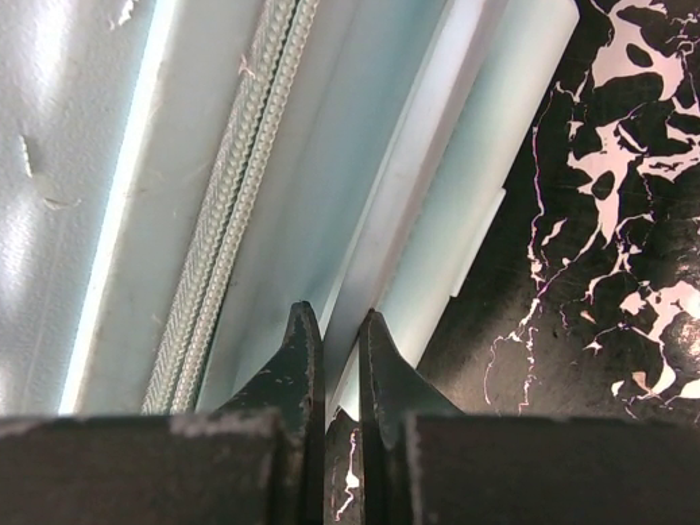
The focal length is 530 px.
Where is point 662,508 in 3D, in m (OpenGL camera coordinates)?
(0.018, -0.014, -0.030)

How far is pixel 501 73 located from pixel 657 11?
0.189 ft

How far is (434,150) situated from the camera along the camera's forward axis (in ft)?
0.386

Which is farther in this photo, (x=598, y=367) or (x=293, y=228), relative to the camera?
(x=598, y=367)

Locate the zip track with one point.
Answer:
[232,195]

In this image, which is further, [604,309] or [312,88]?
[604,309]

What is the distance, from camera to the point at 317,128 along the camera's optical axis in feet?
0.368

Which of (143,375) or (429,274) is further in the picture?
(429,274)

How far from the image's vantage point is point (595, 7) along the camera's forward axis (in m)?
0.174

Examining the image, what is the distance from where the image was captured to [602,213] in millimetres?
180

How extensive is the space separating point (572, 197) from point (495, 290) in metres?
0.044

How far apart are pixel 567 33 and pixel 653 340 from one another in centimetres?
10.5

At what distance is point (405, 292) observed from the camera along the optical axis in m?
0.183

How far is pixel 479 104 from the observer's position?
0.162m

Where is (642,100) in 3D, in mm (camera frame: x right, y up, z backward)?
(96, 53, -170)

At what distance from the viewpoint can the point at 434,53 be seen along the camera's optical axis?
0.113 metres

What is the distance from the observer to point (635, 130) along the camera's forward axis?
17.2 cm

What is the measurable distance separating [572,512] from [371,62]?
10.2cm
